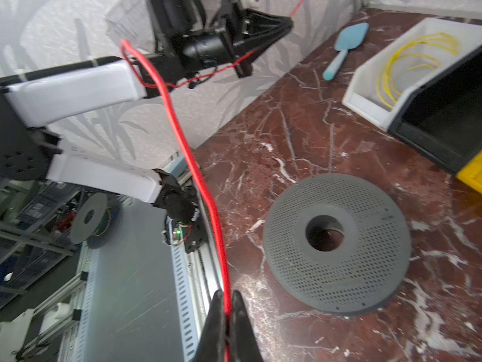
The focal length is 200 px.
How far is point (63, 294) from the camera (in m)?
0.715
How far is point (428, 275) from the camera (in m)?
0.279
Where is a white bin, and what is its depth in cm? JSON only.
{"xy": [361, 100], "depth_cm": 42.0}
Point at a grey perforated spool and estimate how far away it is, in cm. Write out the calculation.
Position in the image: (345, 281)
Opposite edges: (314, 307), (360, 178)
Size in pixels = √((360 − 314)² + (307 − 178)²) = 137 px
Physical size ≈ 19.4 cm
Depth = focal length × physical size / size in pixels = 200 × 19.4 / 137 = 28.3 cm
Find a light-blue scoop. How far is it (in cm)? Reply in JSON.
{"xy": [351, 36], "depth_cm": 57.2}
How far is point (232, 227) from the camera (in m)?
0.494
